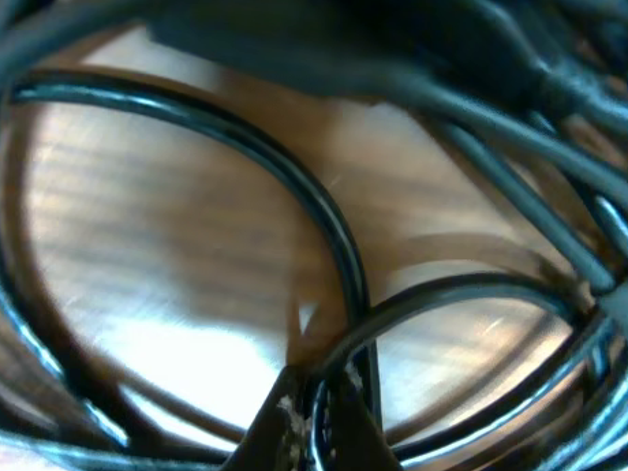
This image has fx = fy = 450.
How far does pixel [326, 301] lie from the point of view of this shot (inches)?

3.5 in

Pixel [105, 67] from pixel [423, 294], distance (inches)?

2.7 in

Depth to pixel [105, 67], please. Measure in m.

0.071 m

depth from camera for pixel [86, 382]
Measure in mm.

95 mm

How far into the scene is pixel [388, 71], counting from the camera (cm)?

7.0 cm

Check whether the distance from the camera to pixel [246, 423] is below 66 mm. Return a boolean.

False

